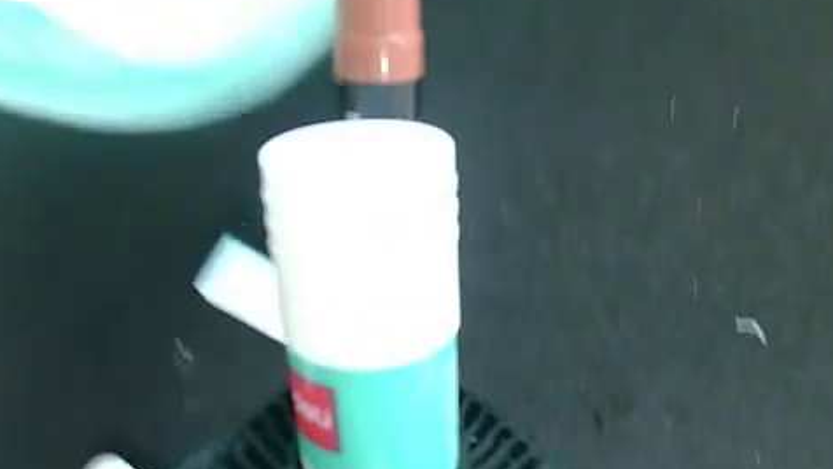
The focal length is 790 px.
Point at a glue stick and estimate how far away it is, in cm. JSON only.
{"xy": [361, 207], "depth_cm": 9.1}
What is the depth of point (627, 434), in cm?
23.6
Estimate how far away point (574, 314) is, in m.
0.23
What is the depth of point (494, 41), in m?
0.23
